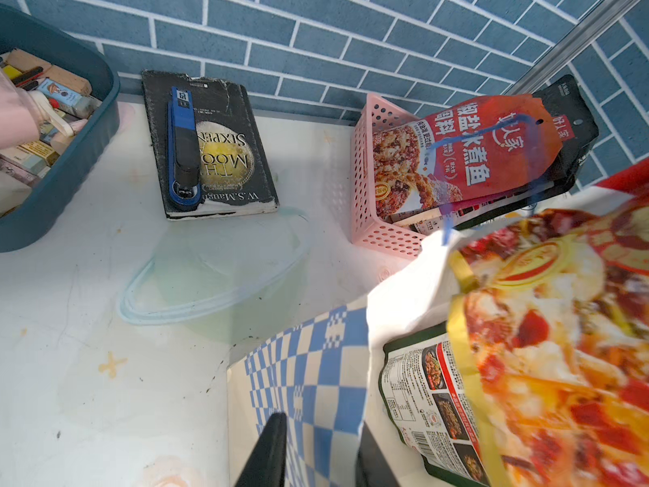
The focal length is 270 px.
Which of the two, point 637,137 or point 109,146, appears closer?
point 109,146

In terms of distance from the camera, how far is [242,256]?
365 mm

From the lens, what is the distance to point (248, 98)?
0.476 metres

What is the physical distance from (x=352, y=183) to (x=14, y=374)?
0.479m

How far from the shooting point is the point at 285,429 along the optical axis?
0.262 feet

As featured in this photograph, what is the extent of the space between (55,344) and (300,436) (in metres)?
0.298

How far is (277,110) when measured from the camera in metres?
0.520

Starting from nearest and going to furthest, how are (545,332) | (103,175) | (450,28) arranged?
(545,332) < (103,175) < (450,28)

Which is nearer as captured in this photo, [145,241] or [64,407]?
[64,407]

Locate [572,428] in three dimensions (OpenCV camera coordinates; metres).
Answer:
(0.143, 0.100, 0.156)

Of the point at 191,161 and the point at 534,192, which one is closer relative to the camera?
the point at 191,161

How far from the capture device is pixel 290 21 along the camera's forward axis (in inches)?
15.54

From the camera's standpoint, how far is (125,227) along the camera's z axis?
31.7 cm

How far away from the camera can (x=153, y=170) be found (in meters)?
0.359

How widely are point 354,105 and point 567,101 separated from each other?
0.334m

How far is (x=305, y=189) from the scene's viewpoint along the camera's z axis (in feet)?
1.506

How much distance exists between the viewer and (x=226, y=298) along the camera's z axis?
334mm

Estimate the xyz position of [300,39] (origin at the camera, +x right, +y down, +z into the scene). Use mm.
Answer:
(-37, -282, 422)

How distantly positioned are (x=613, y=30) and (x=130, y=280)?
90.7 centimetres

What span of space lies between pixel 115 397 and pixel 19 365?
0.086 m

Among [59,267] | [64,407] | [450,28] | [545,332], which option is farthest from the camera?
[450,28]

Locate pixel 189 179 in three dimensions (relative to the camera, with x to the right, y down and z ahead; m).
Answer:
(-0.153, -0.066, 0.307)

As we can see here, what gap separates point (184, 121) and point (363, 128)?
287mm
